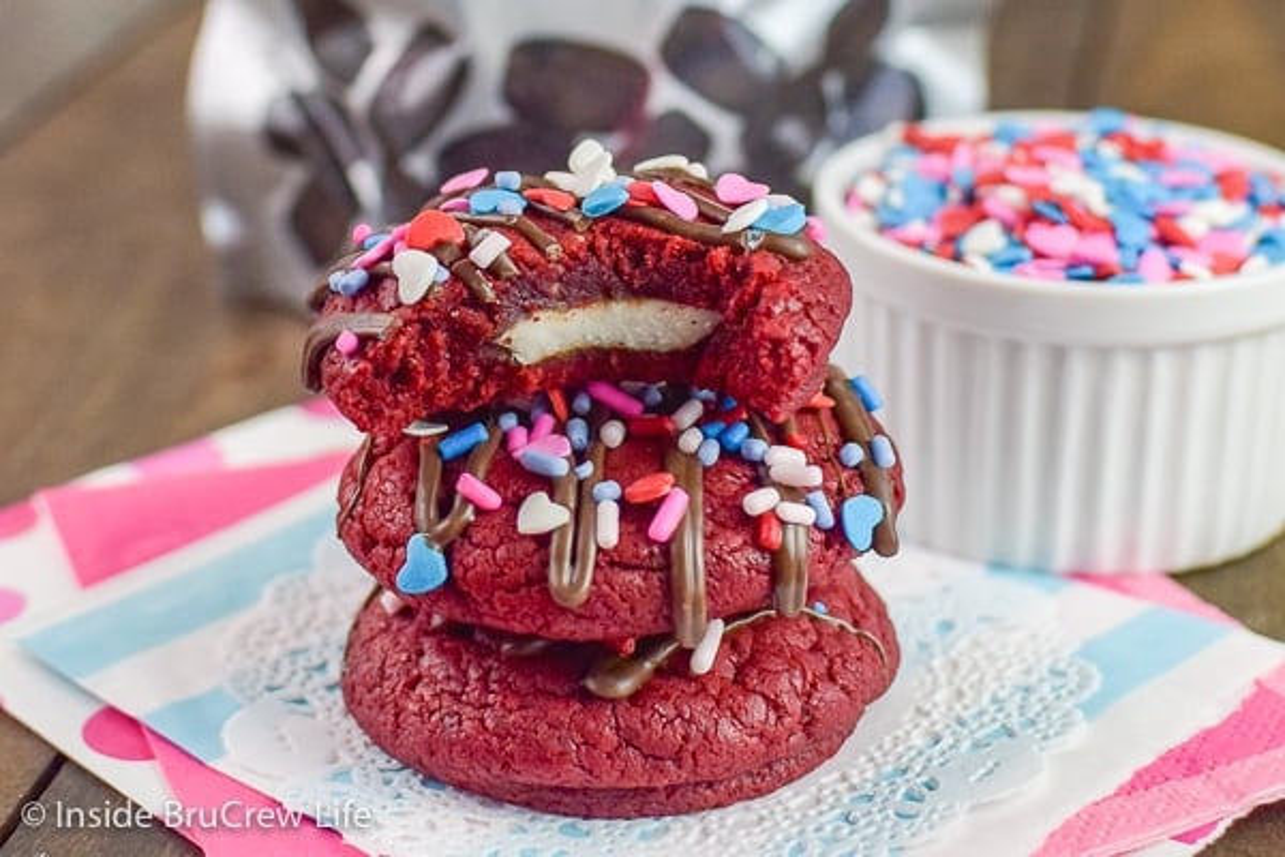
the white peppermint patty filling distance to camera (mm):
327
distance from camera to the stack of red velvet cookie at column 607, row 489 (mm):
322
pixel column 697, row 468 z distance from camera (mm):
326
